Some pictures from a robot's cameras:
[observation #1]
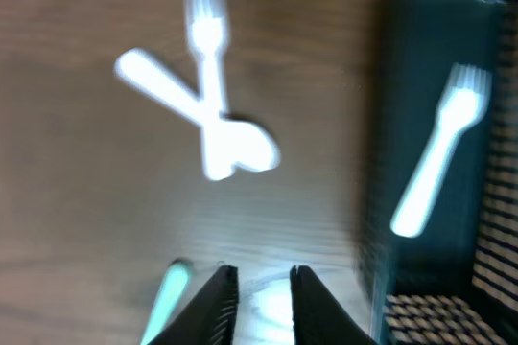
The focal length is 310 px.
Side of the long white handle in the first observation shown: right.
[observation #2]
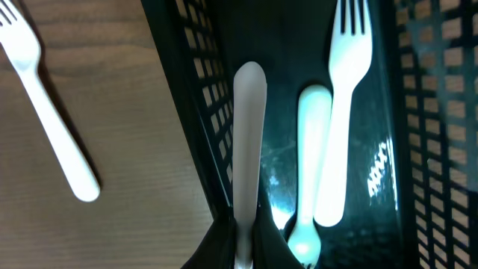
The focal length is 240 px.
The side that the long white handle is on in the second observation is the left.
